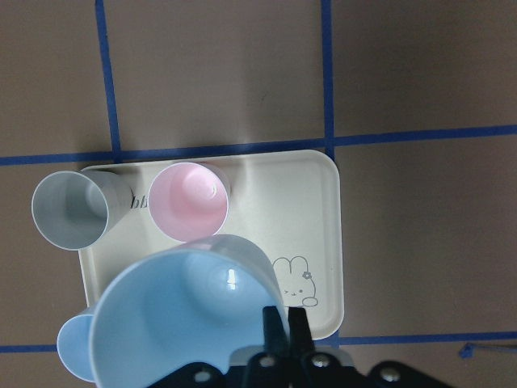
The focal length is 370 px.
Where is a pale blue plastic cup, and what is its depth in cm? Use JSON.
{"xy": [187, 305], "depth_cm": 21.3}
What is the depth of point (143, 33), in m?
0.398
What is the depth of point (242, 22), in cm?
39.0
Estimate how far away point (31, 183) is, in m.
0.435
